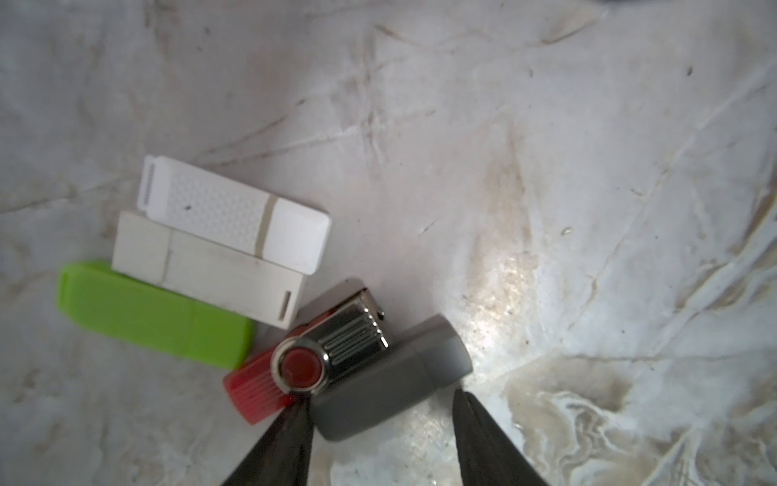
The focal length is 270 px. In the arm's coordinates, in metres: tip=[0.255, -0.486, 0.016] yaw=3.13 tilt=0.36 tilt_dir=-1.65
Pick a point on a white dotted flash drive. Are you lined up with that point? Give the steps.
White dotted flash drive: pixel (200, 203)
Going straight down, the gripper lands at: (384, 403)
Error right in the picture ~ -0.050 m
Error up in the picture ~ 0.064 m
Picture right, in the arm's axes = (cos(yaw), sin(yaw)) = (cos(3.13), sin(3.13)) = (-1.000, 0.012)
Picture up, in the arm's axes = (-sin(yaw), cos(yaw)) = (-0.012, -1.000)
Move = error right * picture right + error up * picture up = -0.050 * (-1.000, 0.012) + 0.064 * (-0.012, -1.000) = (0.049, -0.065) m
New position = tip + move = (0.255, -0.486) + (0.049, -0.065) = (0.304, -0.551) m
Distance to move = sqrt(0.049**2 + (-0.065)**2) = 0.081 m
Lined up (within 0.02 m)? 0.081 >= 0.02, so no
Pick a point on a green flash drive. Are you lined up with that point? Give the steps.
Green flash drive: pixel (111, 304)
Going straight down, the gripper lands at: (384, 403)
Error right in the picture ~ -0.076 m
Error up in the picture ~ 0.038 m
Picture right, in the arm's axes = (cos(yaw), sin(yaw)) = (cos(3.13), sin(3.13)) = (-1.000, 0.012)
Picture up, in the arm's axes = (-sin(yaw), cos(yaw)) = (-0.012, -1.000)
Move = error right * picture right + error up * picture up = -0.076 * (-1.000, 0.012) + 0.038 * (-0.012, -1.000) = (0.076, -0.039) m
New position = tip + move = (0.255, -0.486) + (0.076, -0.039) = (0.331, -0.525) m
Distance to move = sqrt(0.076**2 + (-0.039)**2) = 0.085 m
Lined up (within 0.02 m)? 0.085 >= 0.02, so no
